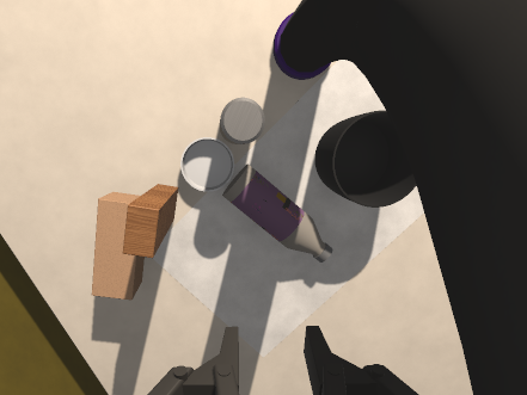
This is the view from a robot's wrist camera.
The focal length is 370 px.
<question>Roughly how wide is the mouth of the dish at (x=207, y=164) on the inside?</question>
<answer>75 millimeters.</answer>
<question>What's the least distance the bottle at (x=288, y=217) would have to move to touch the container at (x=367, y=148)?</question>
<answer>51 millimeters.</answer>
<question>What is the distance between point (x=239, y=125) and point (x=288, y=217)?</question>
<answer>165 millimeters.</answer>
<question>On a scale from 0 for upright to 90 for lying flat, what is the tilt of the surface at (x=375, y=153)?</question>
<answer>90°.</answer>
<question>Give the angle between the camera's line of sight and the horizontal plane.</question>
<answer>79°.</answer>
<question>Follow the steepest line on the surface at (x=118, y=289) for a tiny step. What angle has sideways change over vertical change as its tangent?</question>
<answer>90°.</answer>
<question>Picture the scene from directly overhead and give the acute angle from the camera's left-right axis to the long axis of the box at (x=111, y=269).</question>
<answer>80°.</answer>
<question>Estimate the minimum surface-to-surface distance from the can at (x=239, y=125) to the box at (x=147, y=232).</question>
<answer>103 millimeters.</answer>
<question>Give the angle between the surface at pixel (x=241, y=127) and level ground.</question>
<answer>0°.</answer>
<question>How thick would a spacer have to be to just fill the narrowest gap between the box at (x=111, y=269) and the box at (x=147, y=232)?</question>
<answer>8 millimeters.</answer>
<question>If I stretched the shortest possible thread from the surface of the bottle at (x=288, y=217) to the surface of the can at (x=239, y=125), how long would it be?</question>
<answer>31 millimeters.</answer>
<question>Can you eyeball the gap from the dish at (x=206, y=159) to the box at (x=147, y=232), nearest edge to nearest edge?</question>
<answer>19 millimeters.</answer>
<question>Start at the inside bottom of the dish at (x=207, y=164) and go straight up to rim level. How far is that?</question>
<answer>21 millimeters.</answer>
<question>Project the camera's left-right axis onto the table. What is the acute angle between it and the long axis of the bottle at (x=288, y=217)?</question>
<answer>41°.</answer>
